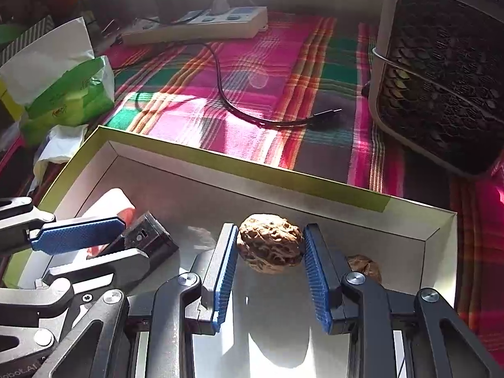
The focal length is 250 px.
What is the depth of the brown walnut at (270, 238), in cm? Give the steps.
Real size ~ 2.7 cm
Opposite edges: (269, 273), (271, 214)
Size in pixels = sqrt((271 - 269)**2 + (273 - 214)**2) = 59 px
Distance from the camera = focal length * real size / size in pixels = 250 * 2.7 / 59 = 11.4 cm
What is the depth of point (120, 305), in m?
0.061
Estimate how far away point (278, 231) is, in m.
0.107
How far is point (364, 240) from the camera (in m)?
0.129
